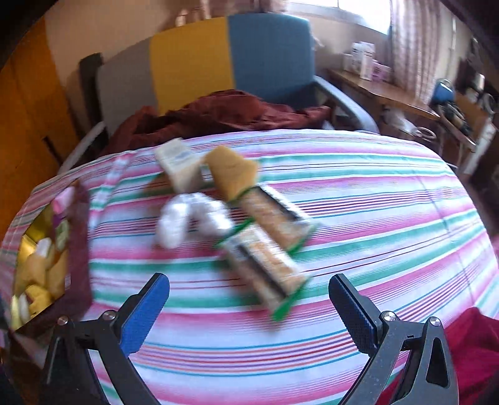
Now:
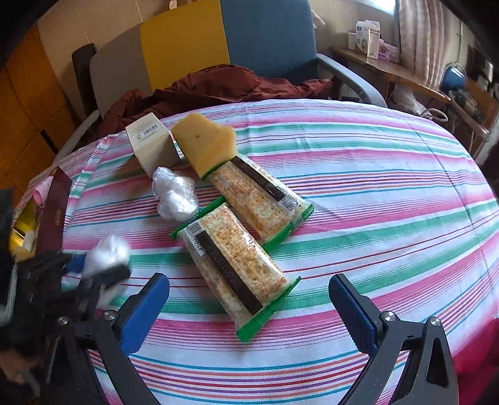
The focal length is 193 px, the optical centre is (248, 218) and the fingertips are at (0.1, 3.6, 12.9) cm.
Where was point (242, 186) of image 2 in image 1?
[266, 209]
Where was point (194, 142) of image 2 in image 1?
[225, 171]
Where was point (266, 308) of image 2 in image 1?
[290, 298]
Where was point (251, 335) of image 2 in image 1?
[281, 318]
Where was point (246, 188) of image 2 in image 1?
[269, 211]
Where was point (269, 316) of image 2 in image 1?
[293, 303]
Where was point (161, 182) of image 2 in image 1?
[200, 206]
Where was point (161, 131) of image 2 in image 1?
[194, 158]
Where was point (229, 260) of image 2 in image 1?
[263, 264]
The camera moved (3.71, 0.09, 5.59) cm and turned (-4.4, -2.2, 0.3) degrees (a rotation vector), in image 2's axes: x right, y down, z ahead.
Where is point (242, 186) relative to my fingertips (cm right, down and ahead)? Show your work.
Match in image 1: (266, 209)
Lens distortion: small
Corrected for the turn = (266, 209) rotated by (4.4, 2.2, -0.3) degrees = (274, 194)
Disparity in x = 274 - 242 = 32 px
Pixels from centre = 274 - 248 = 26 px
Depth = (focal length · move right - pixels from centre · move ahead) / disparity = (193 · 3.71 - 26 · 5.59) / 32 = (716.03 - 145.34) / 32 = 570.69 / 32 = 17.8 cm
Right of the camera = (x - centre x) · depth / focal length = (242 - 248) · 17.8 / 193 = -0.6 cm
Down from the camera = (y - centre y) · depth / focal length = (186 - 218) · 17.8 / 193 = -3.0 cm
Offset = (right, down, depth) - fingertips = (-0.6, -3.0, 17.8) - (0.1, 3.6, 12.9) = (-0.7, -6.6, 4.9) cm
Between the fingers? no
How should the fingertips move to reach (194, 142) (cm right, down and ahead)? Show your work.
Match in image 1: (225, 171)
Lens distortion: too large to triangulate
Depth ≈ 18.5 cm
Right of the camera ≈ -5.6 cm
Down from the camera ≈ -8.0 cm
Offset = (right, down, depth) - fingertips = (-5.6, -8.0, 18.5) - (0.1, 3.6, 12.9) = (-5.7, -11.6, 5.6) cm
Between the fingers? no
